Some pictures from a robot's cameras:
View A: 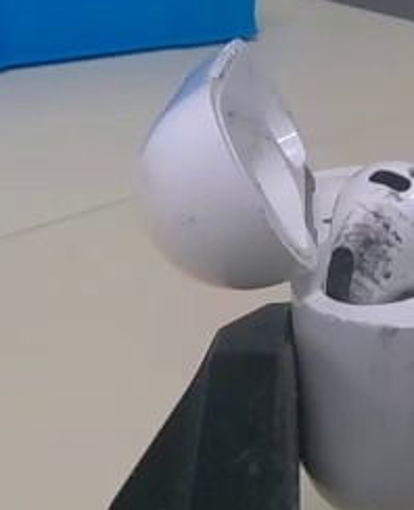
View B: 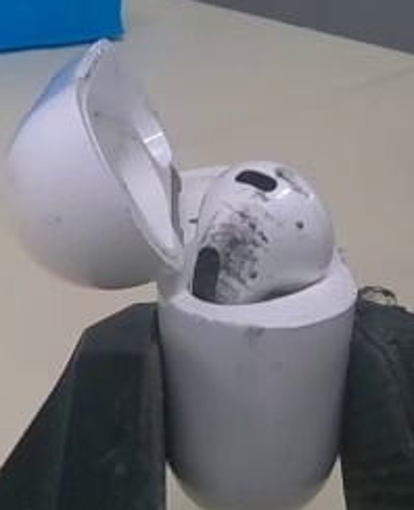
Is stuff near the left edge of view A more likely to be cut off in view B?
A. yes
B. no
A
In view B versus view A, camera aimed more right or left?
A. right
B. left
A
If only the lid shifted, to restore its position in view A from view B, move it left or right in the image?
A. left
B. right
B
